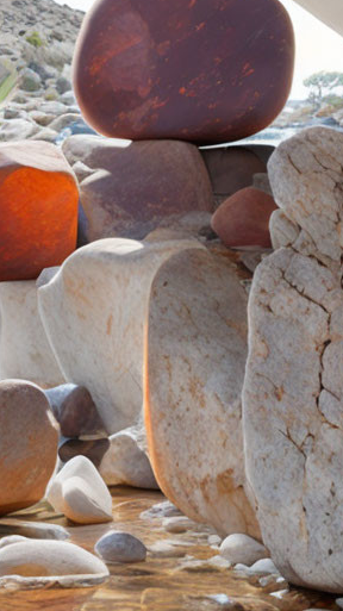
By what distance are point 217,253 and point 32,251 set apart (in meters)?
2.54

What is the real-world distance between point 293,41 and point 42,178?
2045 millimetres

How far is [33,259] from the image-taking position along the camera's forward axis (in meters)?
7.14

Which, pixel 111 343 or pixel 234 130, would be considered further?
pixel 234 130

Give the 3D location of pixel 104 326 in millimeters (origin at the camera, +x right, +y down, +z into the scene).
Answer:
(-369, 118, 6033)

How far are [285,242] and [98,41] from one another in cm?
417

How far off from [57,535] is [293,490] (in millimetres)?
1263

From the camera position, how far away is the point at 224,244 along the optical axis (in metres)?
6.08

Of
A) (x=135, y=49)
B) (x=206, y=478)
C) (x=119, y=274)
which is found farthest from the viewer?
(x=135, y=49)

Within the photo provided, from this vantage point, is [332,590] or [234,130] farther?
[234,130]

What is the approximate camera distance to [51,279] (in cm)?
646

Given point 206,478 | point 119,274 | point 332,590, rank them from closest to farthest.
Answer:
point 332,590, point 206,478, point 119,274

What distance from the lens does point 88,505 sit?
4.55 m

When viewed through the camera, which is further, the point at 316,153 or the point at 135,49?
the point at 135,49

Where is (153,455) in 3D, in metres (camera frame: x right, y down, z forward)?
(-0.07, 0.61, 4.47)

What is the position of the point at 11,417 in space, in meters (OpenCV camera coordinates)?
(-0.68, 0.47, 4.63)

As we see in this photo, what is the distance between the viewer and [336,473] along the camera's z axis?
132 inches

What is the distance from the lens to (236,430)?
4.11m

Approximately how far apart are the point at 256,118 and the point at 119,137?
0.95 metres

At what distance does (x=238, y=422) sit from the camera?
4.11m

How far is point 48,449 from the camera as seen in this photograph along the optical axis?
471 centimetres

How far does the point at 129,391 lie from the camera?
594 cm

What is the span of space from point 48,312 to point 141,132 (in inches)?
72.8
